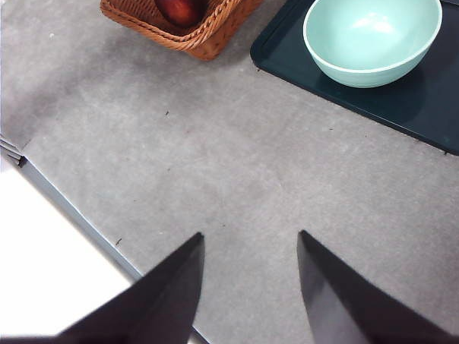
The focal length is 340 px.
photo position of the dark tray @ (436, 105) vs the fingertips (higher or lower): higher
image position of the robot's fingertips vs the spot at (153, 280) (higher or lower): higher
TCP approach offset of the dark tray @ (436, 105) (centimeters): 21
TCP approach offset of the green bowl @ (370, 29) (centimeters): 29
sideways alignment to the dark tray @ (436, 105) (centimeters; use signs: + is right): 17
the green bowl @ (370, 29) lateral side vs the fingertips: right
